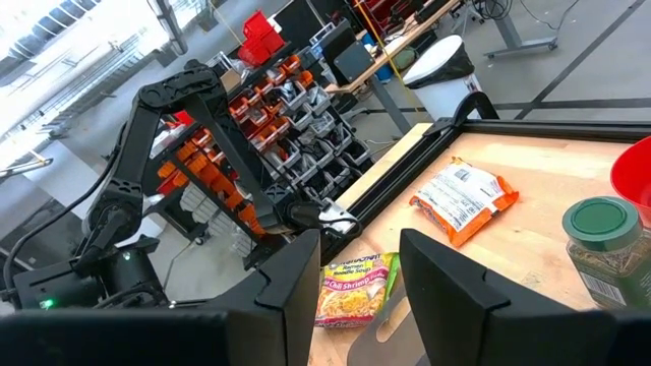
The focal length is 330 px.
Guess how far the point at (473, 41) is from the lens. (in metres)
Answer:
~3.589 m
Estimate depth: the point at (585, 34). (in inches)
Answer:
~91.3 in
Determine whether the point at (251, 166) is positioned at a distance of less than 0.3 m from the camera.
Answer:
no
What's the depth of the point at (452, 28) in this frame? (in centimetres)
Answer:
~405.0 cm
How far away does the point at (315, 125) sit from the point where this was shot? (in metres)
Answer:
~2.236 m
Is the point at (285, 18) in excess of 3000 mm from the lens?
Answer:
yes
